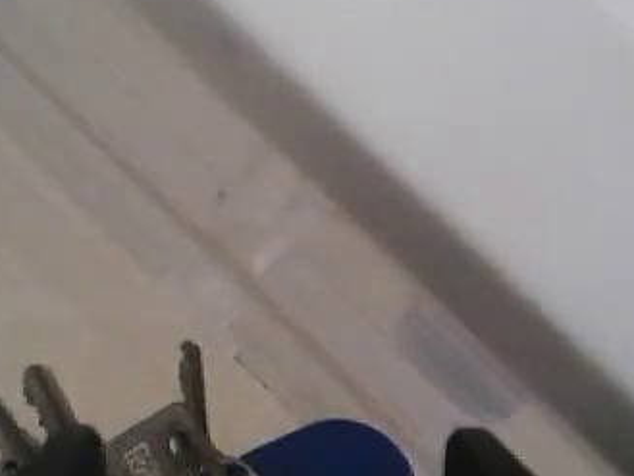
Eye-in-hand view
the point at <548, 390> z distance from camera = 29.5 centimetres
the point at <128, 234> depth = 28.1 centimetres
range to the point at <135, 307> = 27.8 centimetres
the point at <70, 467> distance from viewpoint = 10.0 centimetres
